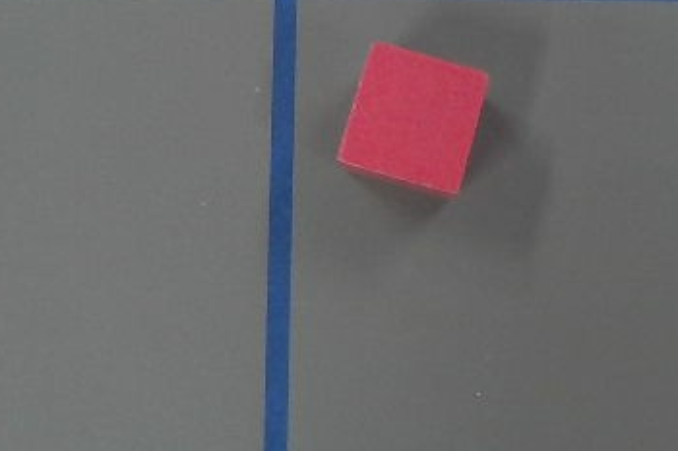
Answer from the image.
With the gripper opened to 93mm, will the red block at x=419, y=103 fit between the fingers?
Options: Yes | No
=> Yes
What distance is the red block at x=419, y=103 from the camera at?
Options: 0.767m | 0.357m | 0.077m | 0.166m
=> 0.357m
